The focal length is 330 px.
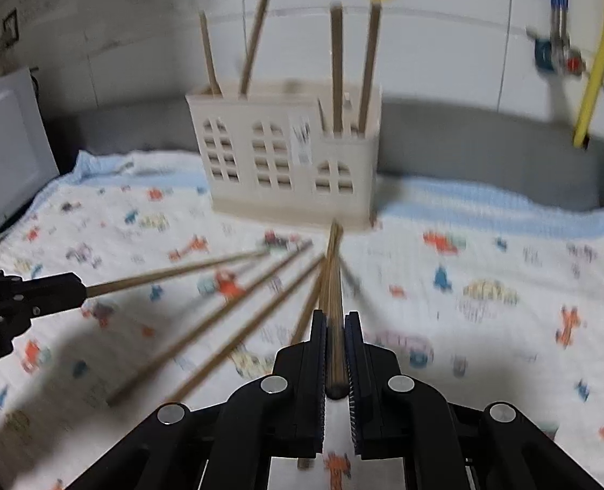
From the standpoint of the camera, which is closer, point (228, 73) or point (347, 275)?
point (347, 275)

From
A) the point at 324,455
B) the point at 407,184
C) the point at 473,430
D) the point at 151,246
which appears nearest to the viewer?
the point at 473,430

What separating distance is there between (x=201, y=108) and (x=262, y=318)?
0.21 m

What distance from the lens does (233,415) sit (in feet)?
0.22

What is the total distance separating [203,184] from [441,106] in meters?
0.33

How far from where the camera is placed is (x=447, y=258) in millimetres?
304

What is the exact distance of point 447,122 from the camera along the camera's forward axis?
35.0 centimetres

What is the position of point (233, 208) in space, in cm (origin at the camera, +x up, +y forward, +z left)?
(4.2, 37.8, 8.0)

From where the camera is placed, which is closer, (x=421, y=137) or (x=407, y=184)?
(x=421, y=137)

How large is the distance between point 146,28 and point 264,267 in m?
0.41

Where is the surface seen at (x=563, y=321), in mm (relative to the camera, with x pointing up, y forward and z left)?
(-71, 223, -232)

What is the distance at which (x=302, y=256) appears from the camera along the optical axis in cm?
32.0

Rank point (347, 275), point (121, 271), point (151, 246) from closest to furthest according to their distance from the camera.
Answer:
point (347, 275), point (121, 271), point (151, 246)

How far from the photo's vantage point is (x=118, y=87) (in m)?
0.47

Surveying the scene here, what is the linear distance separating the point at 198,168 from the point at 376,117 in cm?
27.9

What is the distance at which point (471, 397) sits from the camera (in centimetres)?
19.3

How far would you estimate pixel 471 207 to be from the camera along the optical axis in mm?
369

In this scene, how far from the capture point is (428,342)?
0.23 m

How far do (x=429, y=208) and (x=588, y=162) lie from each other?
9.68 inches

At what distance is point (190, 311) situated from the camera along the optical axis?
276 millimetres

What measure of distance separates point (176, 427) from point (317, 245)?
273mm

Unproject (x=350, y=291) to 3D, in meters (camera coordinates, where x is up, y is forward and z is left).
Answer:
(-0.040, 0.282, -0.042)

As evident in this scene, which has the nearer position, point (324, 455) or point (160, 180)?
point (324, 455)
